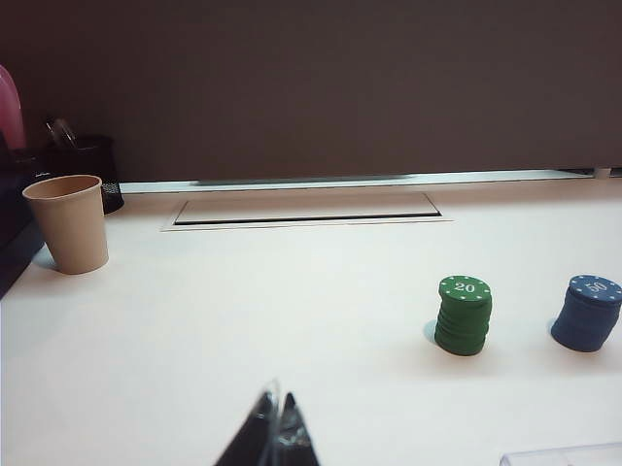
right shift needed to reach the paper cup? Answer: Nope.
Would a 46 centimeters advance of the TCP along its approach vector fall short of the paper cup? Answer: Nope.
